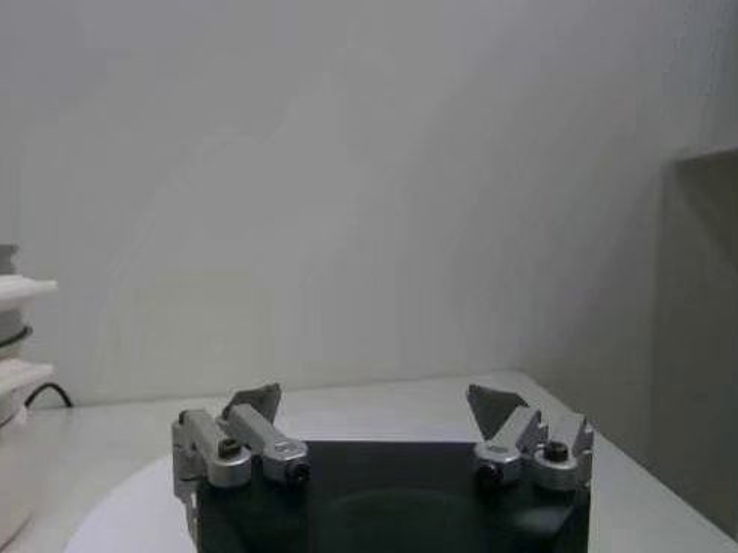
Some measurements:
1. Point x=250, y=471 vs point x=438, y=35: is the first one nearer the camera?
Yes
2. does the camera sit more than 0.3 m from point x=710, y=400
Yes
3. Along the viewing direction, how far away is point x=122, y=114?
Roughly 0.632 m
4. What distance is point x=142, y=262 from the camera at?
Roughly 0.651 m
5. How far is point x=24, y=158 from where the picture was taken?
Roughly 0.633 m
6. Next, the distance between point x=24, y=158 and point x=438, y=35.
Roughly 0.567 m
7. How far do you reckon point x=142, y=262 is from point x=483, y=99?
Roughly 0.501 m
